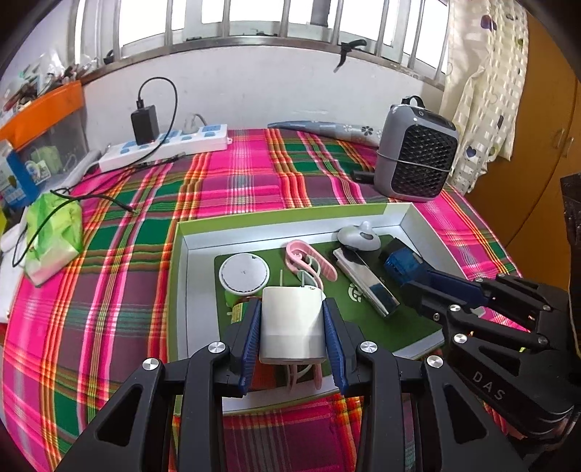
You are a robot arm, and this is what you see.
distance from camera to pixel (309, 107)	0.511 m
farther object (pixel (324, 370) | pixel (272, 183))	pixel (272, 183)
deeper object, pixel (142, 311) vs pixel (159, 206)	pixel (159, 206)
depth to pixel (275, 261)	0.194 m
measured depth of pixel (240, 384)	0.065 m
